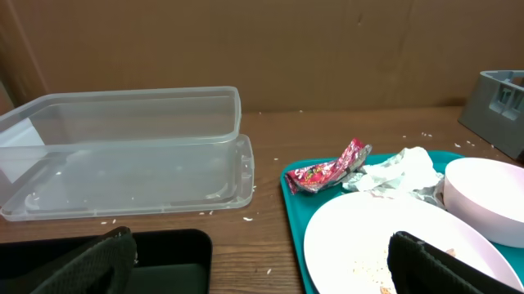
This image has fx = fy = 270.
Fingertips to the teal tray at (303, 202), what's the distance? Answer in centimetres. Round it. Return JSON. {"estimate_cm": 26}
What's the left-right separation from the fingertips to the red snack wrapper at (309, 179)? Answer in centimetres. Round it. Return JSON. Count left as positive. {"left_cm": -6}
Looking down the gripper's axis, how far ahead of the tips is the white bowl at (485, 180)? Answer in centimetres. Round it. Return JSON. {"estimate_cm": 22}
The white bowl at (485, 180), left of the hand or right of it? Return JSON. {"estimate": "right"}
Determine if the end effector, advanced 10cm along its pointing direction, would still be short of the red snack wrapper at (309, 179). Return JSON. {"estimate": true}
